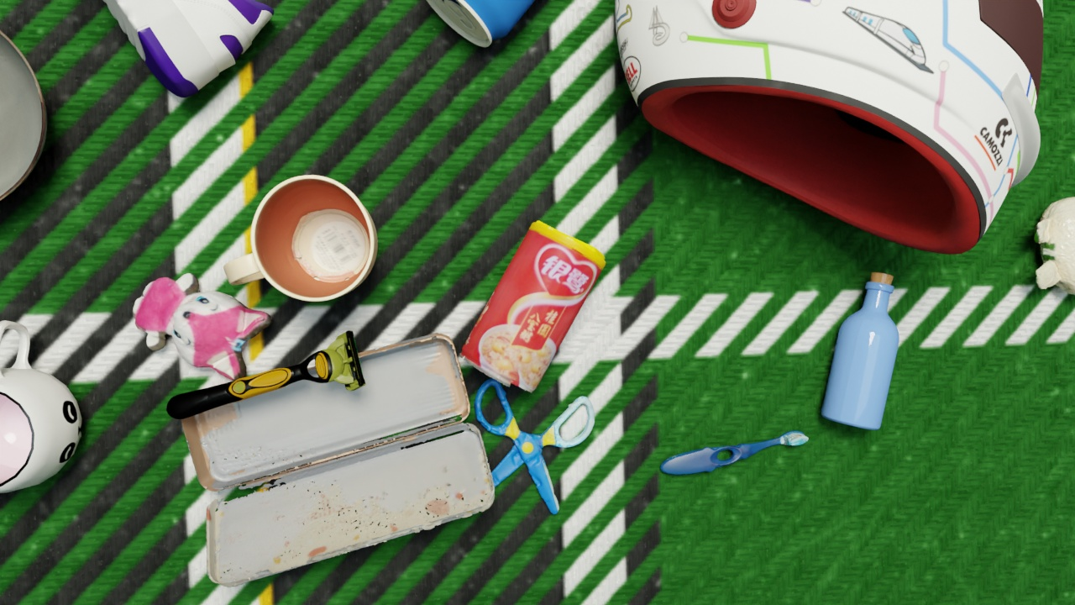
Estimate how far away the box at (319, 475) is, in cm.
59.4
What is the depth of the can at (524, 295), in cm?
60.7
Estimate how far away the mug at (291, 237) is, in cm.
56.5
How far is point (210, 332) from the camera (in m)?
0.560
